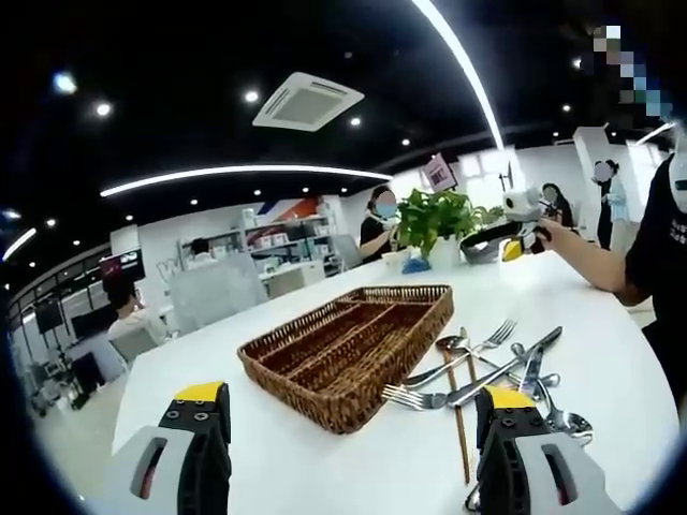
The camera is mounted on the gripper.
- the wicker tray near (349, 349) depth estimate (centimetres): 31.1
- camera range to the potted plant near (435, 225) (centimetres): 74.4
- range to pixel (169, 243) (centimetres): 337.9
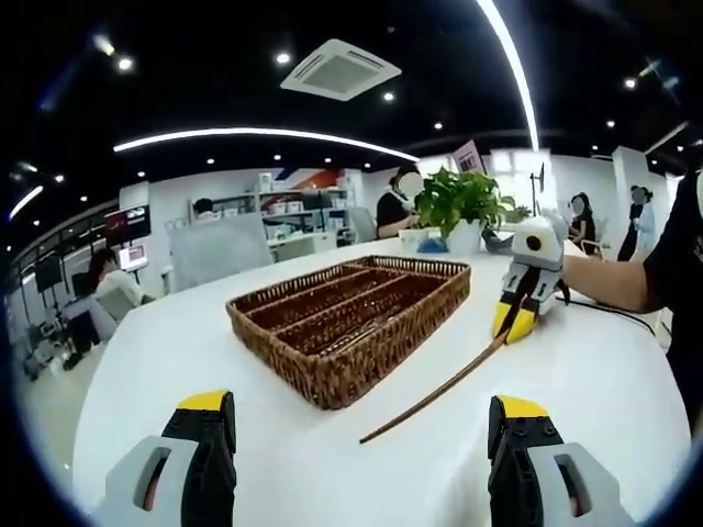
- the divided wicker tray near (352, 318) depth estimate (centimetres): 30.1
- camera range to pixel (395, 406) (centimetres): 16.8
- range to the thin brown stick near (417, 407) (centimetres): 16.3
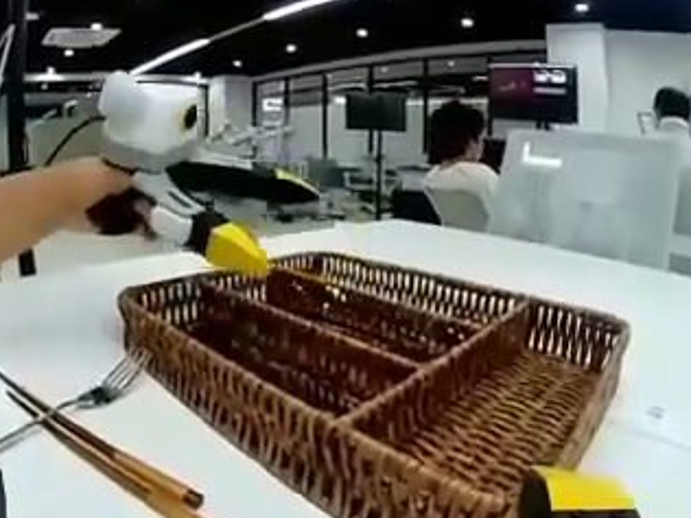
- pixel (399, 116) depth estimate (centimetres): 410.9
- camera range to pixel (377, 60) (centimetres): 559.5
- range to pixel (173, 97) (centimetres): 33.3
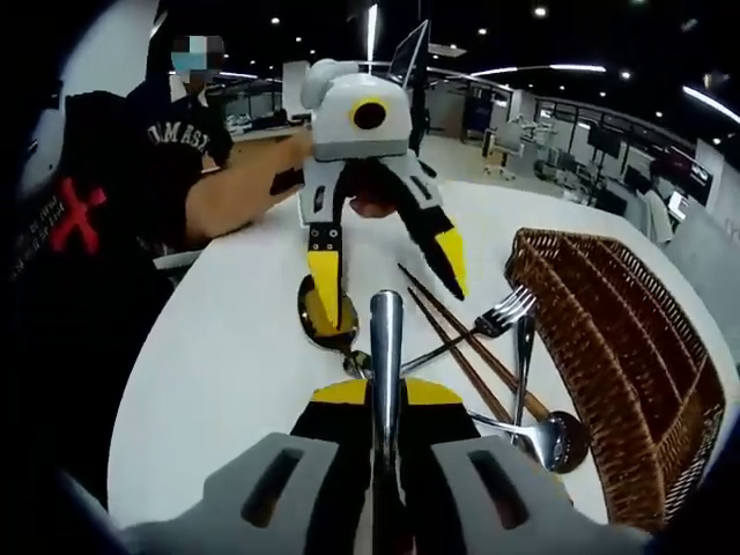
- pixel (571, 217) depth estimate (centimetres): 43.7
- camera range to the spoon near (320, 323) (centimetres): 17.1
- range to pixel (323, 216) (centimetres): 16.4
